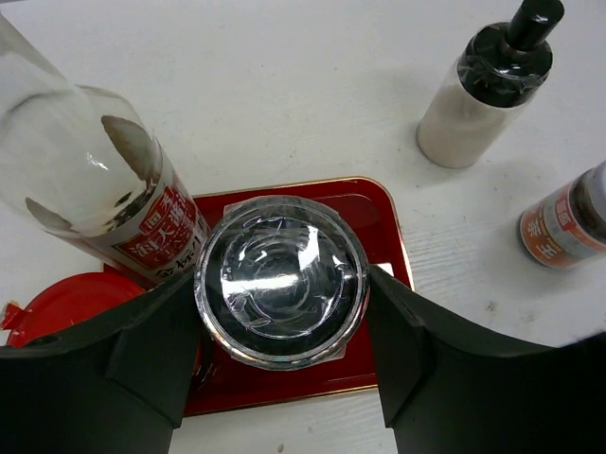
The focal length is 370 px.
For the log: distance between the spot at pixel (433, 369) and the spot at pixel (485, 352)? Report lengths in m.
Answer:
0.014 metres
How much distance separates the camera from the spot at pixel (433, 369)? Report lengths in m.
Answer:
0.074 metres
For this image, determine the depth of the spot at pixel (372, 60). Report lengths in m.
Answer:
0.384 metres
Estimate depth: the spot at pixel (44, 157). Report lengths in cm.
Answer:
12.9 centimetres
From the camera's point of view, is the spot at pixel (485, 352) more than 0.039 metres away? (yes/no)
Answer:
yes
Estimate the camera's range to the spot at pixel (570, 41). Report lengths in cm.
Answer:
40.0 centimetres
